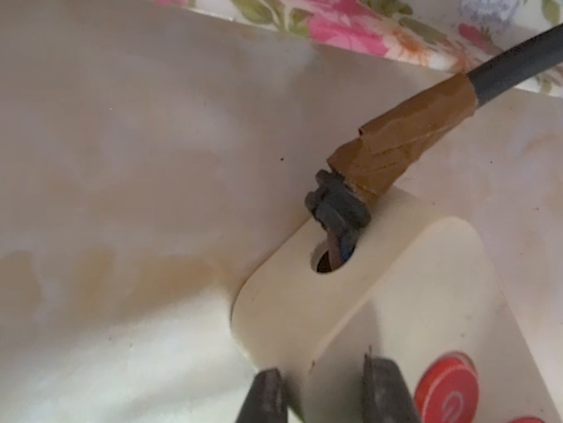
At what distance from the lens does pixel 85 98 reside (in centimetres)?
9.6

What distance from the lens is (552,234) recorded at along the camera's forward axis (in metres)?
0.17

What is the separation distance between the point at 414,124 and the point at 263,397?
55 mm

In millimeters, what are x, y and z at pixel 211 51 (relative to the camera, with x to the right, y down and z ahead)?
(-13, -29, 103)

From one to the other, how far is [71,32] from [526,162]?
0.13m

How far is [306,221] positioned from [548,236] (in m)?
0.09

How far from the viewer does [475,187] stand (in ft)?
0.49

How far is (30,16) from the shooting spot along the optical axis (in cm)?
8.8

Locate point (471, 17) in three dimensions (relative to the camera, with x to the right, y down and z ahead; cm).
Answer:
(4.8, -4.5, 13.0)

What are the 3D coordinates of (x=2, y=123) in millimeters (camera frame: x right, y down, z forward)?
(-45, -14, 91)

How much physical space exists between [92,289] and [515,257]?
0.12 m

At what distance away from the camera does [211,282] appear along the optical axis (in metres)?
0.12

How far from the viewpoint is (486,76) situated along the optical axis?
112mm

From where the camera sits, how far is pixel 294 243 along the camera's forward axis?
119 millimetres

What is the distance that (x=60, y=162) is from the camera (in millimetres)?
97

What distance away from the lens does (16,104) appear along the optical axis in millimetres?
91

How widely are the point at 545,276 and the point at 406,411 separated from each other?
4.22 inches
